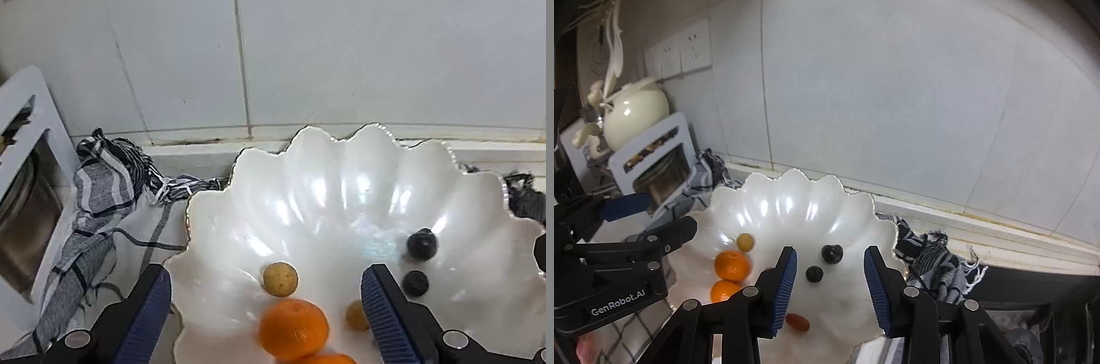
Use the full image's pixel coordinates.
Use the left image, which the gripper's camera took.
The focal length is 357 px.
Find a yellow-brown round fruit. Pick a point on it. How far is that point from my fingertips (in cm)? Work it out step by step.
Where the fingertips would meet: at (264, 270), depth ≈ 13.1 cm
Yellow-brown round fruit: at (280, 278), depth ≈ 25.6 cm
Ahead = object depth - fingertip depth = 25.6 - 13.1 = 12.5 cm
Right of the fingertips ≈ 1.1 cm
Down from the fingertips ≈ 4.0 cm
Distance = √(ahead² + right² + down²) = √(12.5² + 1.1² + 4.0²) = 13.2 cm
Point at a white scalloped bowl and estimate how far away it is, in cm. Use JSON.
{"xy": [328, 190], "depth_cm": 31.2}
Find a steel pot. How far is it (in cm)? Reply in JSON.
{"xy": [26, 230], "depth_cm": 26.8}
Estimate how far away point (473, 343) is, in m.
0.07
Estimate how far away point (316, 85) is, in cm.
30.6
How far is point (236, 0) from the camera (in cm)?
25.3
